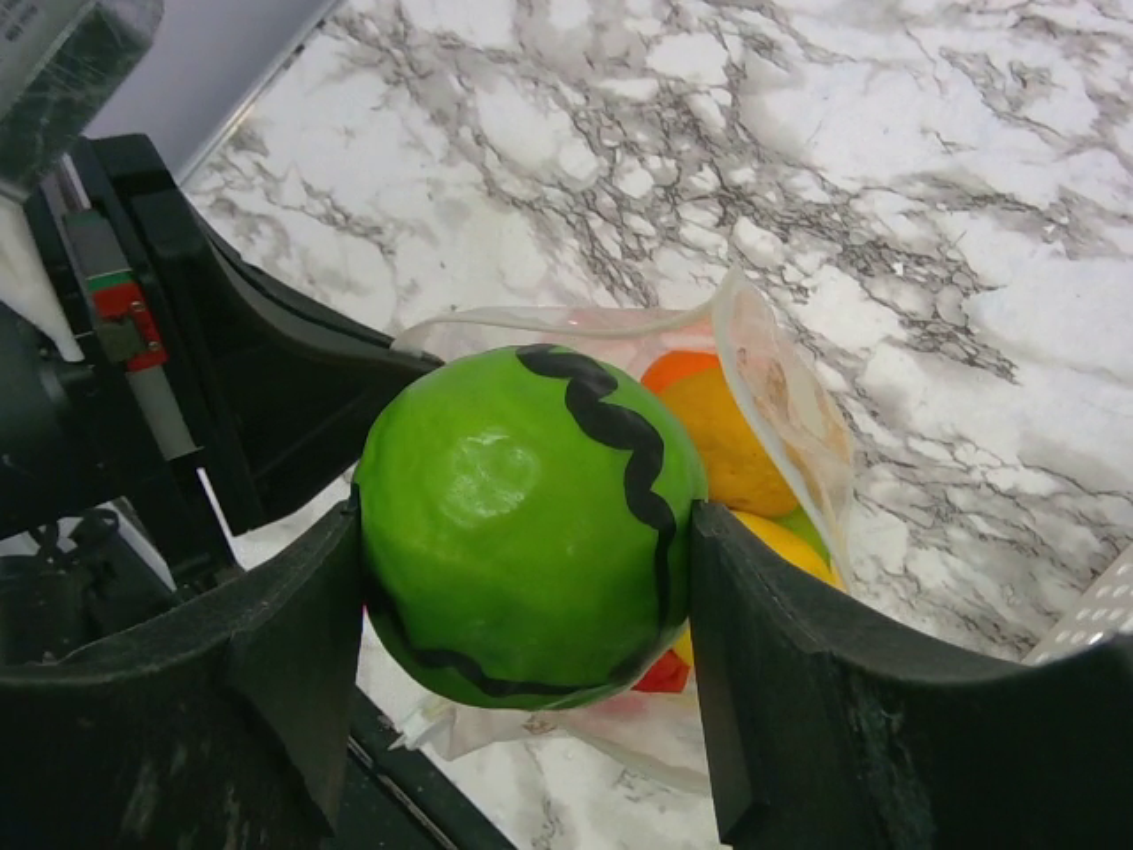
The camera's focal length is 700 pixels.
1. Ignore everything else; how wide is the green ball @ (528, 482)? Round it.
0.06 meters.
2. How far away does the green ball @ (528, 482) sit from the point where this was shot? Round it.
0.12 meters.
